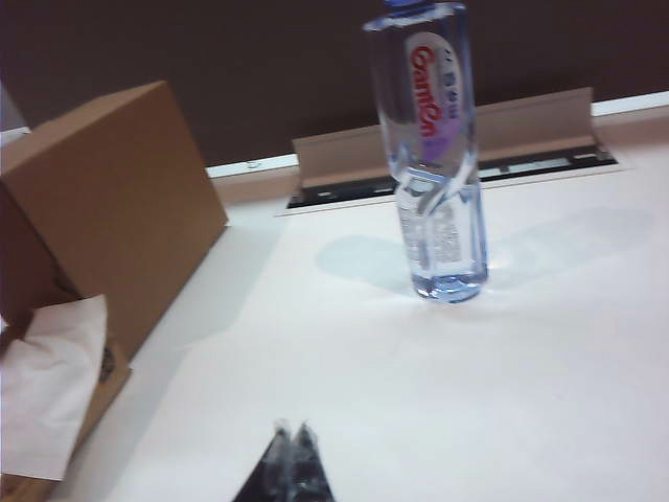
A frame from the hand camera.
Compute the depth of the spot at (552, 127) in camera coordinates.
A: 91cm
B: 23cm
C: 57cm
D: 36cm
C
Distance of the spot at (139, 349) from camera < 50cm?
A: No
B: Yes
B
What's the depth of the spot at (30, 409) in this frame?
A: 30cm
B: 58cm
A
